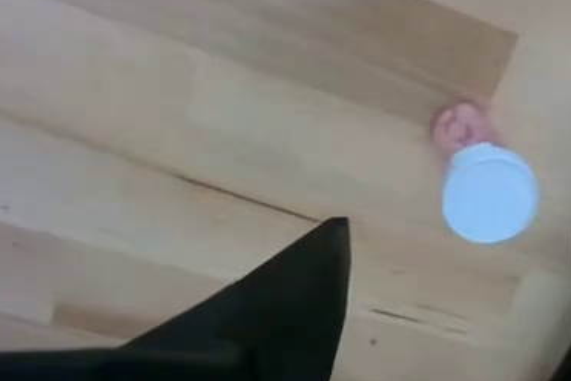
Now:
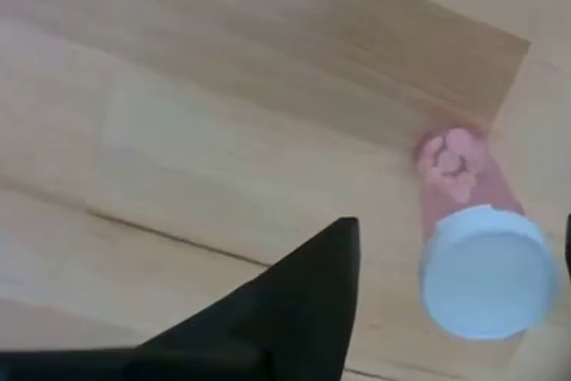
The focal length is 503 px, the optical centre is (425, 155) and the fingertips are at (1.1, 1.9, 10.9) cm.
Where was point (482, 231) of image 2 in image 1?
[486, 161]
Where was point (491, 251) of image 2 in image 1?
[493, 172]
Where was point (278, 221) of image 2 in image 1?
[324, 183]
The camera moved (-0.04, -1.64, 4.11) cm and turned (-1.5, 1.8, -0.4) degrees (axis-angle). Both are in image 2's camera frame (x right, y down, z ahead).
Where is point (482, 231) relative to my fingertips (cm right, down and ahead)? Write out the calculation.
Same point in image 1: (486, 161)
Lens distortion: small
Without the rotation = (486, 161) rotated by (1.5, -1.8, 0.4) degrees = (470, 148)
Parallax in y = 148 - 231 = -83 px
Pixels from centre = 148 - 155 = -7 px
Depth = (focal length * move down - pixels from centre * move ahead) / parallax = (503 * (-1.64) - (-7) * 4.11) / (-83) = (-824.92 - (-28.77)) / (-83) = -796.15 / (-83) = 9.6 cm
Right of the camera = (x - centre x) * depth / focal length = (482 - 425) * 9.6 / 503 = 1.1 cm
Down from the camera = (y - centre y) * depth / focal length = (231 - 155) * 9.6 / 503 = 1.5 cm
Offset = (right, down, depth) - fingertips = (1.1, 1.5, 9.6) - (1.1, 1.9, 10.9) = (0.0, -0.4, -1.3) cm
Would closing now pinch that exact spot? yes
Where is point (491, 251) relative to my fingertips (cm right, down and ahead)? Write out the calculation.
Same point in image 1: (493, 172)
Lens distortion: small
Without the rotation = (493, 172) rotated by (1.5, -1.8, 0.4) degrees = (477, 159)
Parallax in y = 159 - 251 = -92 px
Pixels from centre = 159 - 155 = 4 px
Depth = (focal length * move down - pixels from centre * move ahead) / parallax = (503 * (-1.64) - 4 * 4.11) / (-92) = (-824.92 - 16.44) / (-92) = -841.36 / (-92) = 9.1 cm
Right of the camera = (x - centre x) * depth / focal length = (491 - 425) * 9.1 / 503 = 1.2 cm
Down from the camera = (y - centre y) * depth / focal length = (251 - 155) * 9.1 / 503 = 1.7 cm
Offset = (right, down, depth) - fingertips = (1.2, 1.7, 9.1) - (1.1, 1.9, 10.9) = (0.1, -0.2, -1.8) cm
Would closing now pinch that exact spot? yes
